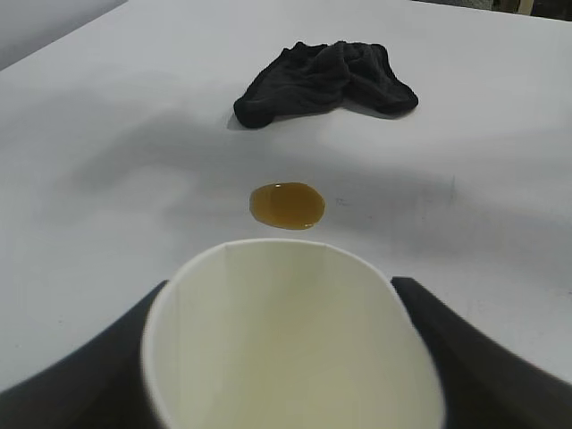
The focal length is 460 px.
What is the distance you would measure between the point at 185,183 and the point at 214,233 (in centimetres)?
5.1

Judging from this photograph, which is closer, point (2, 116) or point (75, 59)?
point (2, 116)

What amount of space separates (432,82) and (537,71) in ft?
0.42

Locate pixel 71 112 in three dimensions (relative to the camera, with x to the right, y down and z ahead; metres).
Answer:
(-0.168, -0.069, 0.355)

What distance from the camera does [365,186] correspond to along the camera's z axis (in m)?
0.30

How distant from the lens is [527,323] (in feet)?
0.73

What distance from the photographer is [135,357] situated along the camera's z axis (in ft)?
0.28

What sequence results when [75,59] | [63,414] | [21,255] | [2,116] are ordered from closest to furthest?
[63,414] → [21,255] → [2,116] → [75,59]

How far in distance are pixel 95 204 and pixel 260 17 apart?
372mm

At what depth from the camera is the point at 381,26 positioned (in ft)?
1.83

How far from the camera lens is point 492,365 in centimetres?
7.9

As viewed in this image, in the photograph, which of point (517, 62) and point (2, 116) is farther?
point (517, 62)

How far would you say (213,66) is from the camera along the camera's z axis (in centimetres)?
43.7

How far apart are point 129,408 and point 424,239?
212 mm

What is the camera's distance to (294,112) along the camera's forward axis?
0.36 metres

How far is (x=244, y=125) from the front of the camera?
0.35m

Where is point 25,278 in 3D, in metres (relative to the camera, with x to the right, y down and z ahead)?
(-0.130, 0.037, 0.227)

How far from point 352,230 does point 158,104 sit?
0.20 m

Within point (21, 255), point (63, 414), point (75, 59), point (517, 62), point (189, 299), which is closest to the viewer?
point (63, 414)

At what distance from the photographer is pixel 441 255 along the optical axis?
0.838 feet

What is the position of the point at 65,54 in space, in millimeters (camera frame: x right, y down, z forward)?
(-213, -140, 439)

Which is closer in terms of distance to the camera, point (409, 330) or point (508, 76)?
point (409, 330)
